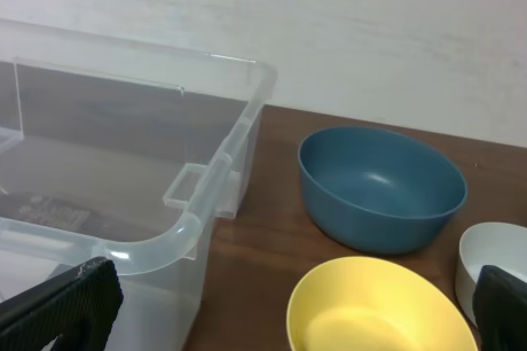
Does the TCP fall short of the container at x=92, y=129 after 0.23 metres along its heading?
Yes.

What's the offset between my fingertips and the yellow cup at x=371, y=317, per axis of my own frame, in m?
0.061 metres to the right, 0.158 metres down and 0.136 metres forward.

Do I correct left or right to get aligned with the container at x=92, y=129?
Left.

